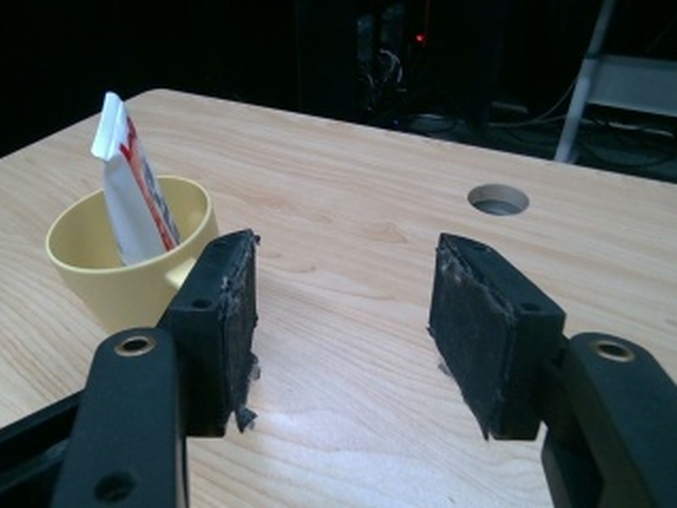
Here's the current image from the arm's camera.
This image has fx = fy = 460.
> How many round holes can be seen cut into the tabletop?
There is one round hole in the tabletop.
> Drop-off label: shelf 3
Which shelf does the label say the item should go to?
Shelf 3.
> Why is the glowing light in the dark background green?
It's actually red.
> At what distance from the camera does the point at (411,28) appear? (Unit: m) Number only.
1.86
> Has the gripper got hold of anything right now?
No, its jaws are open with nothing between them.
